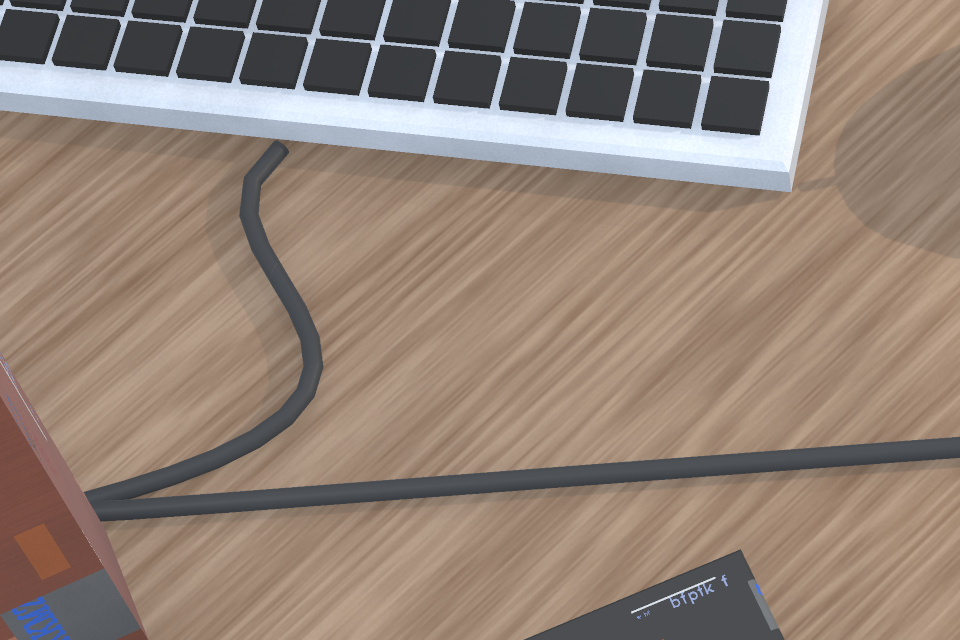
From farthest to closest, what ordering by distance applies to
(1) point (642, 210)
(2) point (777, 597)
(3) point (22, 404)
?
(1) point (642, 210)
(2) point (777, 597)
(3) point (22, 404)

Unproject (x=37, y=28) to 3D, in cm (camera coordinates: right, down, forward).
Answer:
(-12.8, -8.4, 85.3)

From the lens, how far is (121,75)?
33.20 inches

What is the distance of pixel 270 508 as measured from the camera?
0.778 metres

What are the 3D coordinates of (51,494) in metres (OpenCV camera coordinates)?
(-0.101, 0.041, 0.691)

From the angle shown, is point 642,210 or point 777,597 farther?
point 642,210

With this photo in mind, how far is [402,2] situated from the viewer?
83.7 cm

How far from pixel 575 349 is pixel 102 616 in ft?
0.479

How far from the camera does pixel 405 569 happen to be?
0.766m

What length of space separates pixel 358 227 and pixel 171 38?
80 millimetres

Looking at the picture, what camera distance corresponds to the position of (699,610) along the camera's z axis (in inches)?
27.86

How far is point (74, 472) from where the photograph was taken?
79.6cm

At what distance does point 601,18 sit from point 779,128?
0.062 m

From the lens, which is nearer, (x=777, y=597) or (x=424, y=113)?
(x=777, y=597)

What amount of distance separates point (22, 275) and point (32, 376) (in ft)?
0.110

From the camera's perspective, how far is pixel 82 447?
31.47 inches

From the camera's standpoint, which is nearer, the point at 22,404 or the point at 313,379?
the point at 22,404

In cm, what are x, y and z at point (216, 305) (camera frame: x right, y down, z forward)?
(-7.3, -0.4, 81.6)

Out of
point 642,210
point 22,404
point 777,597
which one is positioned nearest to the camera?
point 22,404

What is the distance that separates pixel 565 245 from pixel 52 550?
177 mm

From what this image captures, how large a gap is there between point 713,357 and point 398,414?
0.086m

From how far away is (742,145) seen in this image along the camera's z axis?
0.799m

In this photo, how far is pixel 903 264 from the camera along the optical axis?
78.9cm
